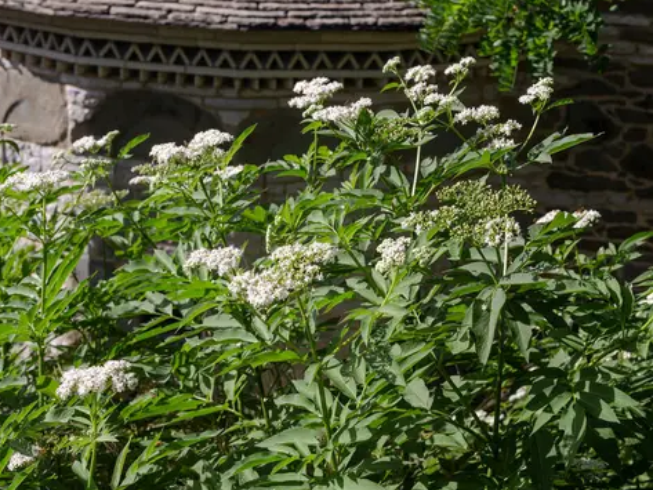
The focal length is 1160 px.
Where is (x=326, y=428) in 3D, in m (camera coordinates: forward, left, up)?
(2.93, 0.00, -0.47)

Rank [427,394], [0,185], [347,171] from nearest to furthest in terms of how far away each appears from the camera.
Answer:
[427,394] → [0,185] → [347,171]

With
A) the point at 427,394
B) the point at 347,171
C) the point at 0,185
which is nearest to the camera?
the point at 427,394

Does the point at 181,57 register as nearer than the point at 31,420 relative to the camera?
No

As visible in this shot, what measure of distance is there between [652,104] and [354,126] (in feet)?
20.3

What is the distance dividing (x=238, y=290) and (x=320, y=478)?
52 centimetres

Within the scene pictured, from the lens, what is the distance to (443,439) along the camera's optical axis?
3157 millimetres

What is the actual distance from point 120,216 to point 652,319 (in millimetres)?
1979

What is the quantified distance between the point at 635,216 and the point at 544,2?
2.38 meters

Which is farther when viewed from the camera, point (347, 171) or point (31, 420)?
point (347, 171)

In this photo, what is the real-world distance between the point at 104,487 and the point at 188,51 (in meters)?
5.41

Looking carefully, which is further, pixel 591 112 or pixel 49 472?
pixel 591 112

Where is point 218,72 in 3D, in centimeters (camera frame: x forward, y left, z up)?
(856, 80, 128)

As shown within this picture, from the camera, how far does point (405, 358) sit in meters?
2.93

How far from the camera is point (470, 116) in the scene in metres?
3.84

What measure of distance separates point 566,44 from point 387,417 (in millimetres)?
6700

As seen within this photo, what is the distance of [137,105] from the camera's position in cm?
879

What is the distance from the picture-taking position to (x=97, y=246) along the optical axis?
8751 millimetres

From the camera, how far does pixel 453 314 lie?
3.15 metres

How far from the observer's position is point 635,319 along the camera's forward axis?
10.4 feet

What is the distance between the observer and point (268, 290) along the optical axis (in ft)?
9.24

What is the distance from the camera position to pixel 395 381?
2.87 meters

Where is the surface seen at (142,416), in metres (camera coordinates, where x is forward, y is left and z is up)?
(3.29, 0.52, -0.49)
